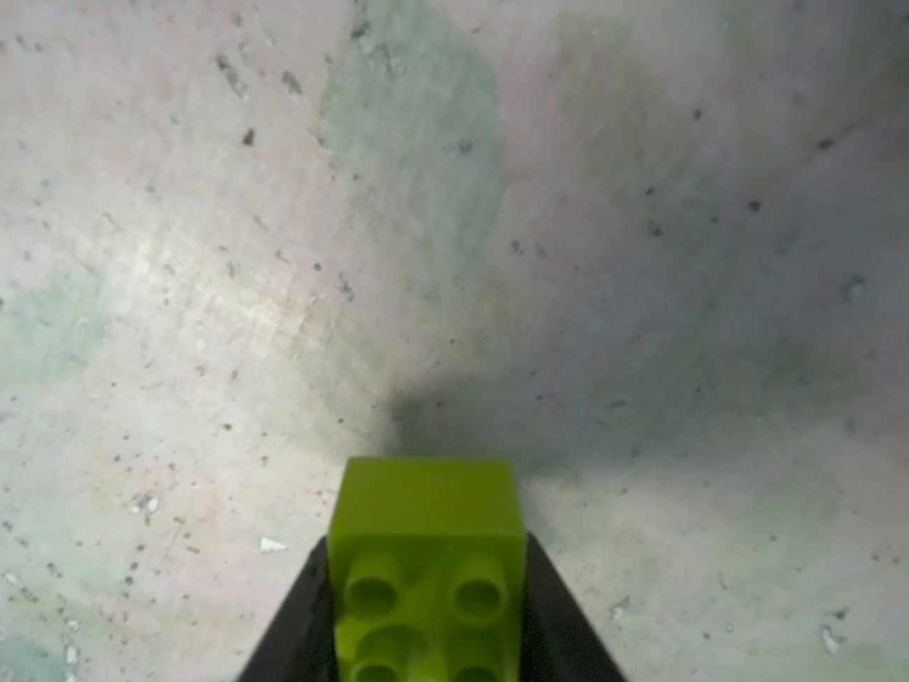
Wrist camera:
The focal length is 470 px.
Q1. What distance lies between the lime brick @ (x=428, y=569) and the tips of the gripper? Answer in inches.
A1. 0.7 inches

